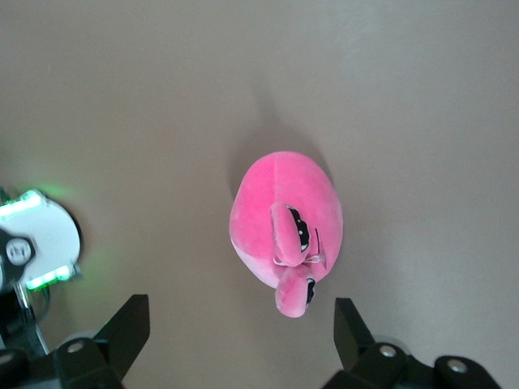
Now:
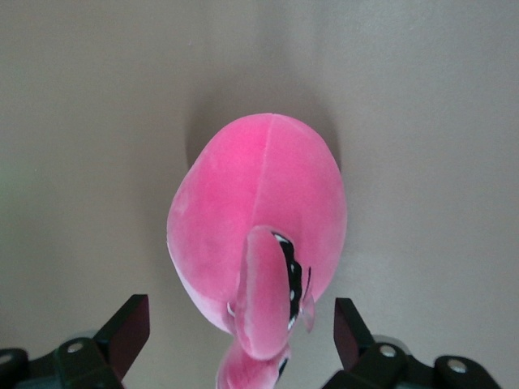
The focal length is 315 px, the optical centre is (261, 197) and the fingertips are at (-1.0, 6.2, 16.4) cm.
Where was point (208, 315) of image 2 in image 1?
[264, 275]
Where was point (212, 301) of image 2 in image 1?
[264, 261]
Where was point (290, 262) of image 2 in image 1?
[297, 218]
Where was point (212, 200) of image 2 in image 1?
[251, 204]
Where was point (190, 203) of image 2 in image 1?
[240, 210]
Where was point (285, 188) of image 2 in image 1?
[289, 187]
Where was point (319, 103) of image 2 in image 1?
[305, 139]
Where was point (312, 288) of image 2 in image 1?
[322, 244]
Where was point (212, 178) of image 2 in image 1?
[250, 193]
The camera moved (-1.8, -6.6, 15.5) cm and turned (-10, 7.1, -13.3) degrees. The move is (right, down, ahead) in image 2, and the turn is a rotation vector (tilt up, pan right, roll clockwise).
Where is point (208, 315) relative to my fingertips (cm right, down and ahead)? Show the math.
Match in image 1: (264, 275)
Lens distortion: small
Corrected for the turn = (264, 275) rotated by (10, -7.1, 13.3) degrees = (214, 214)
Shift in y = 214 − 315 = -101 px
Pixels from centre = 214 − 197 = 17 px
Depth = (focal length × move down − pixels from centre × move ahead) / shift = (315 × (-6.6) − 17 × 15.5) / (-101) = (-2079 − 263.5) / (-101) = -2342.5 / (-101) = 23.2 cm
Right of the camera = (x − centre x) × depth / focal length = (208 − 261) × 23.2 / 315 = -3.9 cm
Down from the camera = (y − centre y) × depth / focal length = (315 − 197) × 23.2 / 315 = 8.7 cm
Offset = (right, down, depth) − fingertips = (-3.9, 8.7, 23.2) − (-1.0, 6.2, 16.4) = (-2.9, 2.5, 6.8) cm
Between the fingers? no
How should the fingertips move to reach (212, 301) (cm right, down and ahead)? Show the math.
Match in image 1: (264, 261)
Lens distortion: small
Corrected for the turn = (264, 261) rotated by (10, -7.1, 13.3) degrees = (217, 200)
Shift in y = 200 − 301 = -101 px
Pixels from centre = 200 − 197 = 3 px
Depth = (focal length × move down − pixels from centre × move ahead) / shift = (315 × (-6.6) − 3 × 15.5) / (-101) = (-2079 − 46.5) / (-101) = -2125.5 / (-101) = 21.0 cm
Right of the camera = (x − centre x) × depth / focal length = (212 − 261) × 21.0 / 315 = -3.3 cm
Down from the camera = (y − centre y) × depth / focal length = (301 − 197) × 21.0 / 315 = 6.9 cm
Offset = (right, down, depth) − fingertips = (-3.3, 6.9, 21.0) − (-1.0, 6.2, 16.4) = (-2.3, 0.7, 4.6) cm
Between the fingers? no
